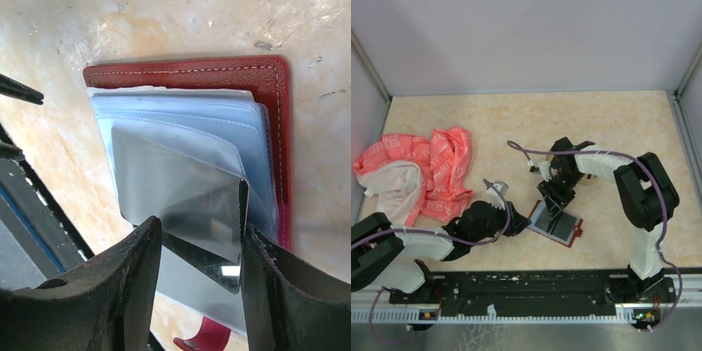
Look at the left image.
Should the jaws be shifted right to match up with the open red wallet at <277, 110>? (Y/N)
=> Y
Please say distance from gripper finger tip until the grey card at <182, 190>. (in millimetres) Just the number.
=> 19
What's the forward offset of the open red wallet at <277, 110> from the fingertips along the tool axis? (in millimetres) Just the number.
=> 11
